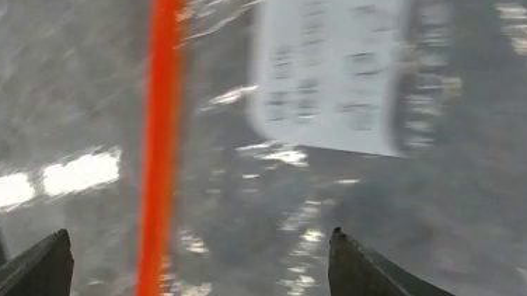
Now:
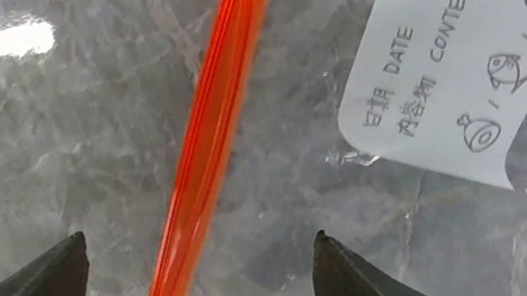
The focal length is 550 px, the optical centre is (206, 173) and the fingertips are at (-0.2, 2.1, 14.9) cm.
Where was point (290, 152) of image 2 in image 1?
[224, 150]
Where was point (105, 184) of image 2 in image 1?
[93, 191]
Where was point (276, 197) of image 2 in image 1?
[222, 186]
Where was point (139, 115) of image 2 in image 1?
[110, 134]
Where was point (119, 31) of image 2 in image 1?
[92, 75]
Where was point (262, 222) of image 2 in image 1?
[215, 208]
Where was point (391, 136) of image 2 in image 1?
[296, 127]
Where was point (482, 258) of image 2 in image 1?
[400, 225]
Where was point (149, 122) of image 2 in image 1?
[118, 139]
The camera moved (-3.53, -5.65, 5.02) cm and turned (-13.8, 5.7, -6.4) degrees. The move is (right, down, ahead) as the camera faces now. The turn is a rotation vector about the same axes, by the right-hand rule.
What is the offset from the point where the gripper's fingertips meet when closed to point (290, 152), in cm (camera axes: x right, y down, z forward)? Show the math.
Same point in image 1: (224, 150)
Lens distortion: small
With the camera's turn undone = (224, 150) rotated by (13.8, -5.7, 6.4) degrees = (179, 12)
Parallax in y = 12 − 152 = -140 px
Pixels from centre = 12 − 173 = -161 px
Depth = (focal length × move down − pixels from centre × move ahead) ÷ parallax = (550 × (-5.65) − (-161) × 5.02) ÷ (-140) = (-3107.5 − (-808.22)) ÷ (-140) = -2299.28 ÷ (-140) = 16.4 cm
Right of the camera = (x − centre x) × depth ÷ focal length = (290 − 206) × 16.4 ÷ 550 = 2.5 cm
Down from the camera = (y − centre y) × depth ÷ focal length = (152 − 173) × 16.4 ÷ 550 = -0.6 cm
Offset = (right, down, depth) − fingertips = (2.5, -0.6, 16.4) − (-0.2, 2.1, 14.9) = (2.7, -2.7, 1.5) cm
Would closing now pinch that exact spot? no
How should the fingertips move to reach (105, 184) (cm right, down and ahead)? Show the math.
Same point in image 1: (93, 191)
Lens distortion: small
With the camera's turn undone = (93, 191) rotated by (13.8, -5.7, 6.4) degrees = (37, 39)
Parallax in y = 39 − 184 = -145 px
Pixels from centre = 39 − 173 = -134 px
Depth = (focal length × move down − pixels from centre × move ahead) ÷ parallax = (550 × (-5.65) − (-134) × 5.02) ÷ (-145) = (-3107.5 − (-672.68)) ÷ (-145) = -2434.82 ÷ (-145) = 16.8 cm
Right of the camera = (x − centre x) × depth ÷ focal length = (105 − 206) × 16.8 ÷ 550 = -3.1 cm
Down from the camera = (y − centre y) × depth ÷ focal length = (184 − 173) × 16.8 ÷ 550 = 0.3 cm
Offset = (right, down, depth) − fingertips = (-3.1, 0.3, 16.8) − (-0.2, 2.1, 14.9) = (-2.9, -1.8, 1.9) cm
Would closing now pinch that exact spot? no
